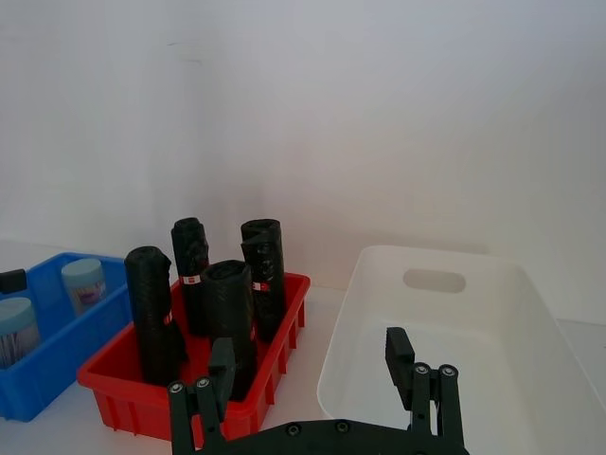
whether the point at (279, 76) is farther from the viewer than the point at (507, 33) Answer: Yep
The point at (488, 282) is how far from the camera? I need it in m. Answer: 0.463 meters
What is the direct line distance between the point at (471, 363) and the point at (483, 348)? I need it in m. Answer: 0.033 meters
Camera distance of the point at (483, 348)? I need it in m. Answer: 0.459 meters
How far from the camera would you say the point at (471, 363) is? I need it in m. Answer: 0.439 meters
